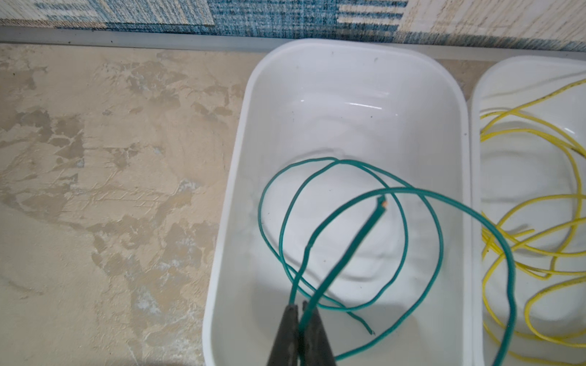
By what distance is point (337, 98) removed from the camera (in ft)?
0.781

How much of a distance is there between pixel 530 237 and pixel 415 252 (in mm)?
109

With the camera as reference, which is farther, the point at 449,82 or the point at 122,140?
the point at 122,140

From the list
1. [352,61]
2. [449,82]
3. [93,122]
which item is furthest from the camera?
[93,122]

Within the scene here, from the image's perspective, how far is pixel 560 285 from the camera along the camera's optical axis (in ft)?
0.661

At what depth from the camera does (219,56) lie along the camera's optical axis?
0.267 metres

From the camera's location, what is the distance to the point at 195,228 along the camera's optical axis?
23.2 centimetres

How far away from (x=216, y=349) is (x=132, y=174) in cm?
17.7

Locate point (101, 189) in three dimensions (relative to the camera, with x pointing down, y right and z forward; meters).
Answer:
(0.006, -0.185, 0.243)

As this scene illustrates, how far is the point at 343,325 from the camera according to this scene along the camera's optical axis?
0.206 meters

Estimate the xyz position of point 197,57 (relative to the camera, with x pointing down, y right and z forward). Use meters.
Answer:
(-0.127, -0.103, 0.268)

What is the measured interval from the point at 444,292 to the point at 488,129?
0.160 m

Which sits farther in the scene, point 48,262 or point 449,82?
point 48,262

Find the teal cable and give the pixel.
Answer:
(355, 240)

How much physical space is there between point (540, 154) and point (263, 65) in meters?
0.268

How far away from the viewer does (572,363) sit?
0.622ft

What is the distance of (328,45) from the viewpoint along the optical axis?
190 millimetres

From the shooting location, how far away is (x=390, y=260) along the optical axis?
0.215 metres
